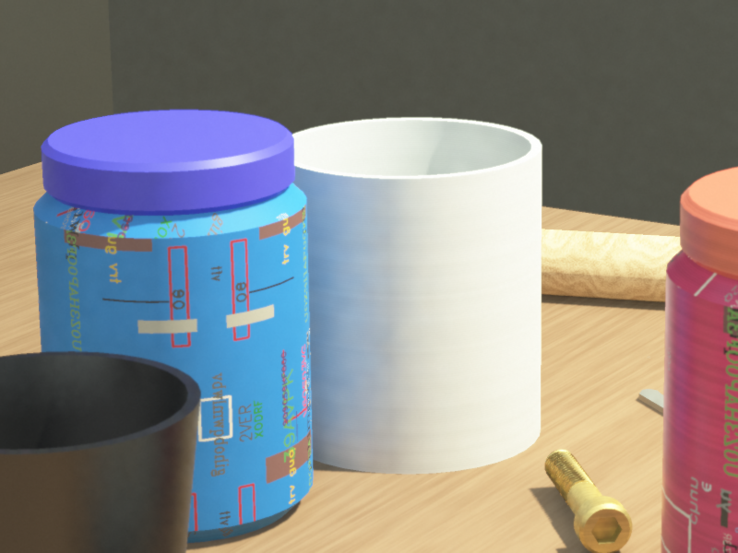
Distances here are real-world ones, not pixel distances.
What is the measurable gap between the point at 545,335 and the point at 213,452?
0.228 m

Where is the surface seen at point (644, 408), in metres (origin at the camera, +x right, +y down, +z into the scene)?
(0.091, 0.044, 0.817)

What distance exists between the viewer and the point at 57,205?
69.9 cm

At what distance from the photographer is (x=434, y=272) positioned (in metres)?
0.744

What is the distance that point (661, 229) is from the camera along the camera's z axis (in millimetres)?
1037

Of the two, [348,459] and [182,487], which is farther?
[348,459]

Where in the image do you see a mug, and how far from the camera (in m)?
(422,292), 0.746 m

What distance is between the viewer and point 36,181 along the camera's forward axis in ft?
3.725

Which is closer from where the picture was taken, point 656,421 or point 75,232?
point 75,232

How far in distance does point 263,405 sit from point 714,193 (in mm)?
158

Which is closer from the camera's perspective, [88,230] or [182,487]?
[182,487]

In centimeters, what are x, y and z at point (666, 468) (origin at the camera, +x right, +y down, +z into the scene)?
(7.5, 4.9, 62.5)

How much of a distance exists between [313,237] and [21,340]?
187 mm

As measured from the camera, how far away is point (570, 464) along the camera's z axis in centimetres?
73.2

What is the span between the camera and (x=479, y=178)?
2.433 ft

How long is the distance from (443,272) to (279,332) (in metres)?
0.066

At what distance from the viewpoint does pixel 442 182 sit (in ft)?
2.419

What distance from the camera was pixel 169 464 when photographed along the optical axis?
1.811 ft
